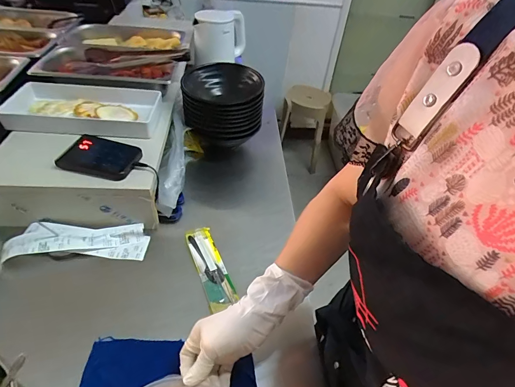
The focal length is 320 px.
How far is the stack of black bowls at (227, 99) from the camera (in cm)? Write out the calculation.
Opposite edges: (182, 101), (263, 101)
Real size ≈ 19.9 cm
Size in the image = 263 - 182 = 81 px
Depth = focal length * real size / size in the image = 320 * 19.9 / 81 = 78.6 cm
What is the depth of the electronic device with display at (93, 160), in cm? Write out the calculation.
Opposite edges: (55, 163), (142, 152)
Real size ≈ 16.4 cm
Size in the image = sqrt((142 - 55)^2 + (163 - 152)^2) = 88 px
Depth = focal length * real size / size in the image = 320 * 16.4 / 88 = 59.6 cm
